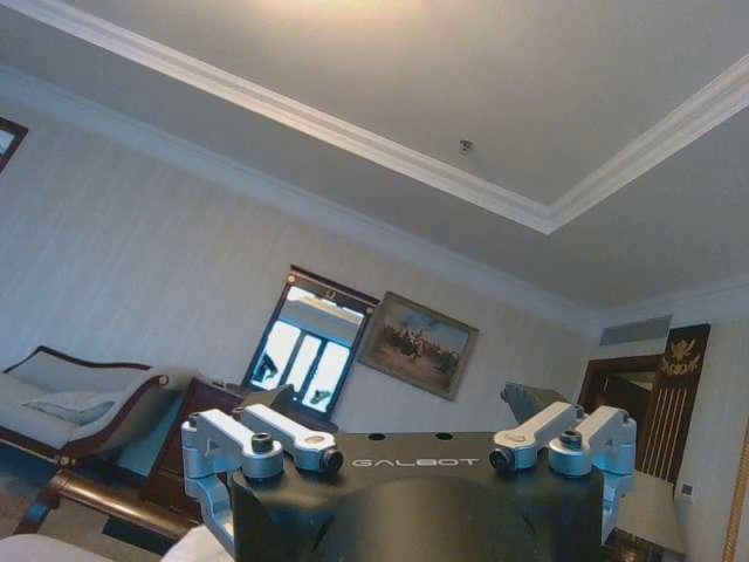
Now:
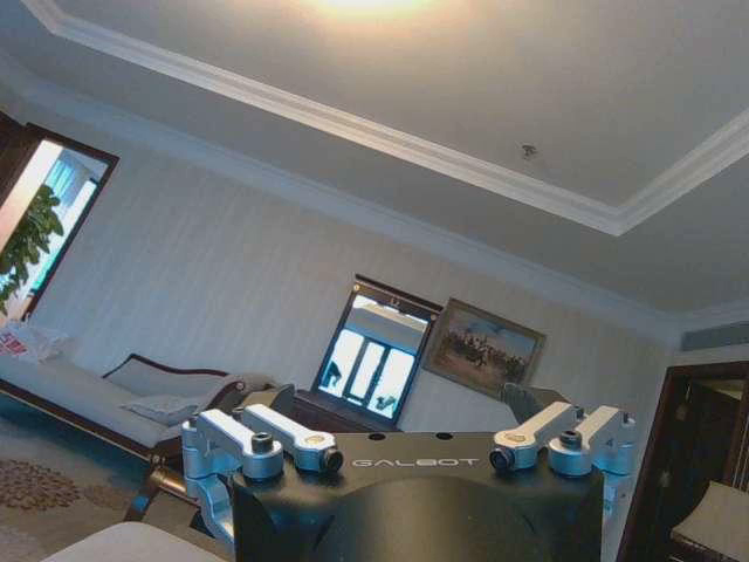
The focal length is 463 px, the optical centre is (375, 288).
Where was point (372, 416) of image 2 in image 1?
[307, 410]
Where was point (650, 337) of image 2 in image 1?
[574, 332]
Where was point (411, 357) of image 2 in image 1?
[346, 350]
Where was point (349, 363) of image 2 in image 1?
[284, 356]
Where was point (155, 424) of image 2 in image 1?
[63, 423]
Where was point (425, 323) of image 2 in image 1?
[361, 316]
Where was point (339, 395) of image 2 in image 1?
[272, 389]
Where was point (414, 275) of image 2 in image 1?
[351, 267]
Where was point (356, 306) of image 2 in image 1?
[291, 297]
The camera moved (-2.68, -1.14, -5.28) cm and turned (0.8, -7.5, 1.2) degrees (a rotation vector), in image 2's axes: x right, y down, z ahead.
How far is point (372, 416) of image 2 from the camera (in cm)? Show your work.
Same point in image 1: (307, 410)
Lens distortion: small
Without the rotation = (307, 410) rotated by (-0.8, 7.5, -1.2) degrees = (371, 416)
Disparity in x = 371 − 372 = -1 px, too small to triangulate
Estimated depth ≈ 357.4 cm
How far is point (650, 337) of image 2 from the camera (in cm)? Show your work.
Same point in image 1: (574, 332)
Lens distortion: small
Without the rotation = (574, 332) rotated by (-0.8, 7.5, -1.2) degrees = (652, 337)
Disparity in x = 652 − 650 = 2 px, too small to triangulate
Estimated depth ≈ 369.3 cm
